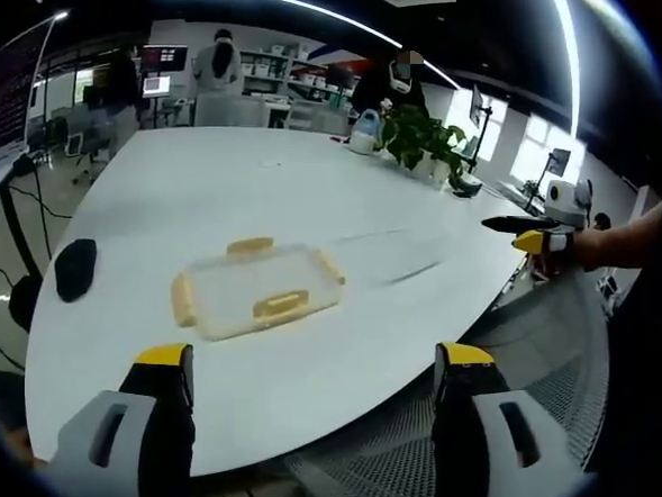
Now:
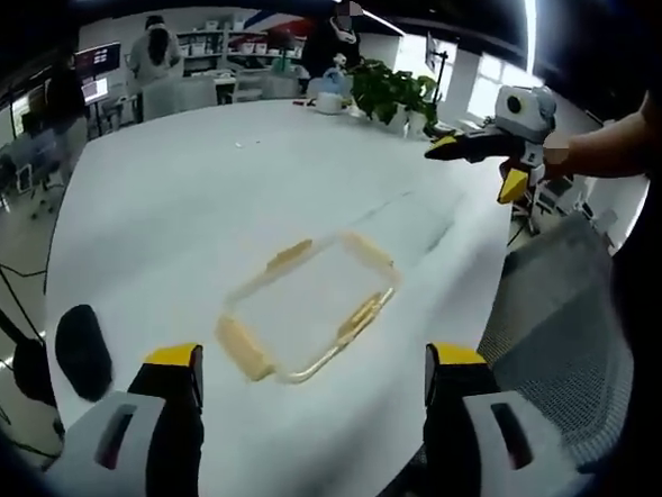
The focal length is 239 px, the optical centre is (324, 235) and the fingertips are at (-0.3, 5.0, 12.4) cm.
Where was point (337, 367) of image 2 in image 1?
[249, 341]
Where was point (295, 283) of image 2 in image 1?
[246, 271]
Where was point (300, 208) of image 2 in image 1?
[285, 220]
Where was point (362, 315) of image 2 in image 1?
[281, 304]
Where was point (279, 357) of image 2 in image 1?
[206, 316]
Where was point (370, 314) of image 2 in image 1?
[294, 309]
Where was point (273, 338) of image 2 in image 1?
[209, 302]
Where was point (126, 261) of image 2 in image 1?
[132, 223]
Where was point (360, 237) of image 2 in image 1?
[321, 253]
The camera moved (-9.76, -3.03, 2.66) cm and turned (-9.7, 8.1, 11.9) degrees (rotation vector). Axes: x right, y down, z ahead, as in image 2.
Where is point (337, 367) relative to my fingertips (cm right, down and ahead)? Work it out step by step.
Same point in image 1: (249, 341)
Lens distortion: too large to triangulate
Estimated depth ~ 18.5 cm
Right of the camera ~ 1.1 cm
Down from the camera ~ 11.4 cm
Offset = (right, down, depth) - fingertips = (1.1, 11.4, 18.5) - (-0.3, 5.0, 12.4) = (1.4, 6.4, 6.1) cm
Between the fingers? no
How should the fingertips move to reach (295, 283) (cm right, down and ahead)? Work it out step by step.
Same point in image 1: (246, 271)
Lens distortion: small
Corrected for the turn = (246, 271) rotated by (9.7, -8.1, -11.9) degrees = (214, 251)
Shift in x = 214 - 295 = -81 px
Pixels from centre = 214 - 324 = -110 px
Depth = (focal length * move right - pixels from centre * move ahead) / shift = (239 * (-9.76) - (-110) * 2.66) / (-81) = (-2332.64 - (-292.6)) / (-81) = -2040.04 / (-81) = 25.2 cm
Right of the camera ~ -3.2 cm
Down from the camera ~ 5.2 cm
Offset = (right, down, depth) - fingertips = (-3.2, 5.2, 25.2) - (-0.3, 5.0, 12.4) = (-2.9, 0.2, 12.8) cm
Between the fingers? no
